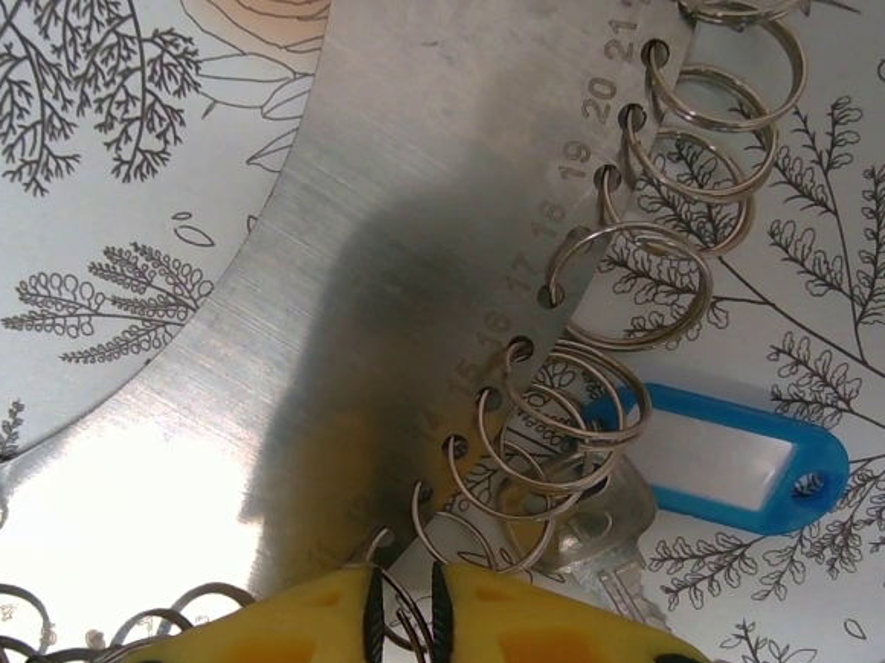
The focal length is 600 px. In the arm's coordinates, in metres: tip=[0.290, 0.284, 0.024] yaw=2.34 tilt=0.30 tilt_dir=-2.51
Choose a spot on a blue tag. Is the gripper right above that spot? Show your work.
Blue tag: pixel (710, 462)
Spot straight below the gripper: (405, 561)
Offset right in the image ~ 0.054 m
Offset up in the image ~ 0.016 m
Image right, in the arm's axes = (cos(yaw), sin(yaw)) = (cos(2.34), sin(2.34)) = (-0.696, 0.718)
Image up, in the arm's axes = (-sin(yaw), cos(yaw)) = (-0.718, -0.696)
Move = offset right * image right + offset up * image up = 0.054 * (-0.696, 0.718) + 0.016 * (-0.718, -0.696) = (-0.049, 0.028) m
New position = tip + move = (0.290, 0.284) + (-0.049, 0.028) = (0.241, 0.312) m
Length of the move = sqrt((-0.049)**2 + 0.028**2) = 0.056 m
Lined up (within 0.02 m)? 0.056 >= 0.02, so no
